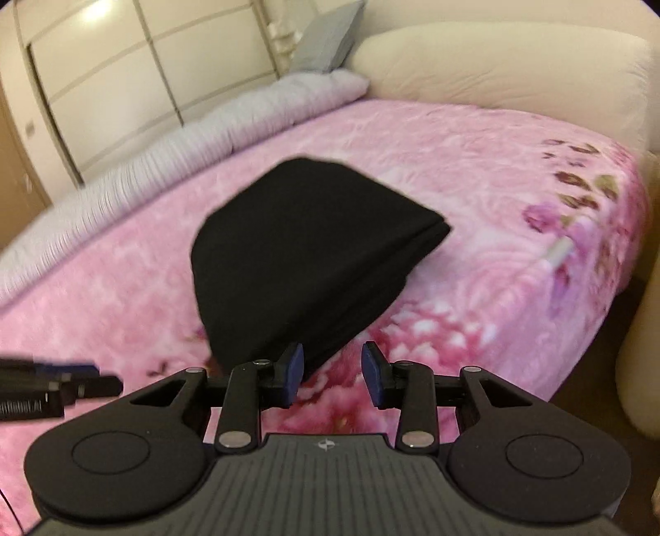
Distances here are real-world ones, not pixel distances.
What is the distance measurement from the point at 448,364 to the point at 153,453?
200 mm

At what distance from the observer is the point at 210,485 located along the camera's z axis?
0.044 metres

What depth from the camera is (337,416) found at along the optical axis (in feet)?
0.652

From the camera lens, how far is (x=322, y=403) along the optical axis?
8.15 inches

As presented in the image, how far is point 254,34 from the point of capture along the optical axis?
1550mm

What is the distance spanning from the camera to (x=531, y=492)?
0.121 feet

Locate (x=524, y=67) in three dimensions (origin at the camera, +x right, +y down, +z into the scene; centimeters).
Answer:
(53.0, -57.9, 54.9)

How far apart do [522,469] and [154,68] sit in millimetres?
2385

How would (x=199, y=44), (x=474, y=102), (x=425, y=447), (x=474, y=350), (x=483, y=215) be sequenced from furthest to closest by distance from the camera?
(x=199, y=44) → (x=474, y=102) → (x=483, y=215) → (x=474, y=350) → (x=425, y=447)

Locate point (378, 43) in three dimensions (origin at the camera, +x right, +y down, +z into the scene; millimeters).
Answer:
(199, -907, 905)

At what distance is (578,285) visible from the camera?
267mm

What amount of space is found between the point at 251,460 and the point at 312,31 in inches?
60.90

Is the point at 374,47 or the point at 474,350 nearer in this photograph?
the point at 474,350

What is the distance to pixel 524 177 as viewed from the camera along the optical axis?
39.0cm

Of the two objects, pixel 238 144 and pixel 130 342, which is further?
pixel 238 144

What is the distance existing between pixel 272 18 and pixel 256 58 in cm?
32.7

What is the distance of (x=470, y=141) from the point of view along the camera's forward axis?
548 mm

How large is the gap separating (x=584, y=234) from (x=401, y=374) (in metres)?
0.339

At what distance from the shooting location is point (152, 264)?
1.661 feet

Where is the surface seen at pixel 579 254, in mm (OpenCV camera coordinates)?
(283, -32, 260)

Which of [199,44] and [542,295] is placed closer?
[542,295]

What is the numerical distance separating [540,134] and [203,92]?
2.021 meters

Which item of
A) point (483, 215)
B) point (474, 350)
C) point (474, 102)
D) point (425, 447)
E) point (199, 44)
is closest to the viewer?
point (425, 447)
